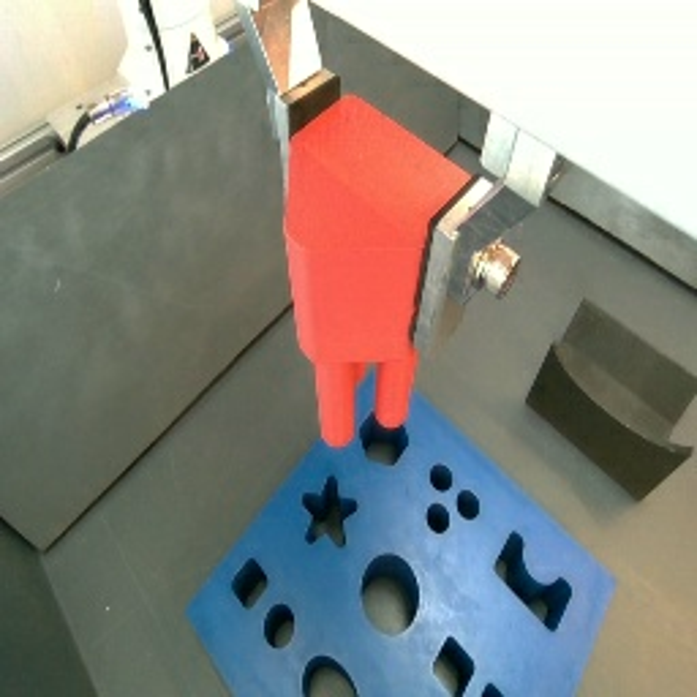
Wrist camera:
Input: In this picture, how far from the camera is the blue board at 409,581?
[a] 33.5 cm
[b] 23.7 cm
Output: a
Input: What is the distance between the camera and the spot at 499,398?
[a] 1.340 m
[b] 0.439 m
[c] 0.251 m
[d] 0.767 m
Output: b
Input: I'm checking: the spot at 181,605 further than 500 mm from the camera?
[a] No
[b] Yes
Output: a
